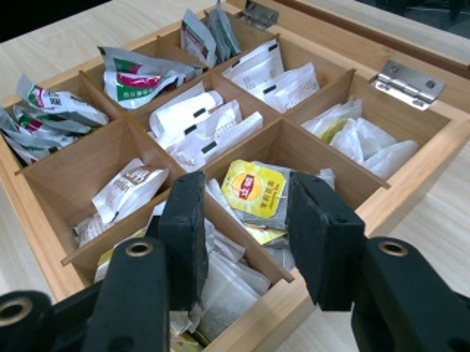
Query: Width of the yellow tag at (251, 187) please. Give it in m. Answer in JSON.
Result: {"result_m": 0.031}
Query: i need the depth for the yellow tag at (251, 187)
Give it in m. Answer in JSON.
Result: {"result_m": 0.175}
